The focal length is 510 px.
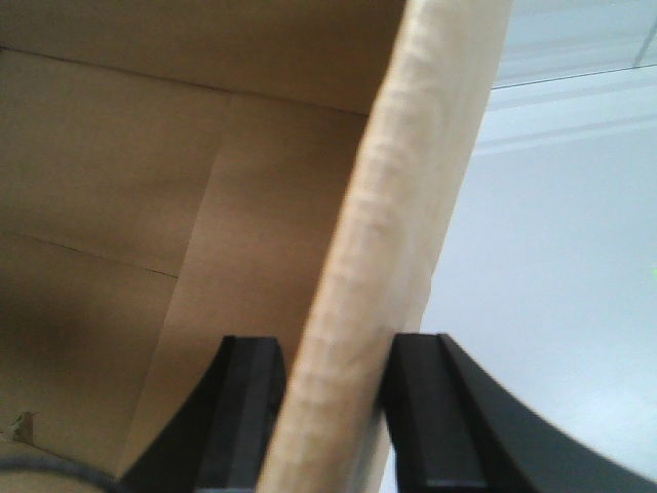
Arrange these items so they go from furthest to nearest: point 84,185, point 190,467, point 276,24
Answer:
point 84,185 → point 276,24 → point 190,467

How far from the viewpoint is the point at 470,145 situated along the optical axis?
220 mm

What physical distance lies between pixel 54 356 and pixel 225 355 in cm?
29.4

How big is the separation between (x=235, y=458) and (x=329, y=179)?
0.27 metres

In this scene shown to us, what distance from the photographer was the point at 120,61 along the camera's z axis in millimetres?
346

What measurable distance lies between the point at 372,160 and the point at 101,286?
1.042 feet

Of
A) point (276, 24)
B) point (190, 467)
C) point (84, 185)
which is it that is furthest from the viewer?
point (84, 185)

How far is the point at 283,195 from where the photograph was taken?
342mm

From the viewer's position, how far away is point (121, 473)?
0.30 meters

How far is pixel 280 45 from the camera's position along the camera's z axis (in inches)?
11.25

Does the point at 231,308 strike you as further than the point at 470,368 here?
Yes

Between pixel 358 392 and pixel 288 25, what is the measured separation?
0.23m

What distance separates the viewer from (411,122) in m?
0.09

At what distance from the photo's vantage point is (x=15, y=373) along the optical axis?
0.34 metres

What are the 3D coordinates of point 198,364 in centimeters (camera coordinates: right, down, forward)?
(-8.4, 8.7, 32.7)

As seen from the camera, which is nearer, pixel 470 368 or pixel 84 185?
pixel 470 368

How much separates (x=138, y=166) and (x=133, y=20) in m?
0.10

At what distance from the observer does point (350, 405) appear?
0.270 ft

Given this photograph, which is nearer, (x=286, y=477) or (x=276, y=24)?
(x=286, y=477)

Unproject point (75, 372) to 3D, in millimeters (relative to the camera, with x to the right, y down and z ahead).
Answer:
(-167, 95, 335)

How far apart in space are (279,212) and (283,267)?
3.8 cm

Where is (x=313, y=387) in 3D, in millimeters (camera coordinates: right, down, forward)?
(-2, 25, 78)

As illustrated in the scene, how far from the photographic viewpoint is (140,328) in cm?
34.2
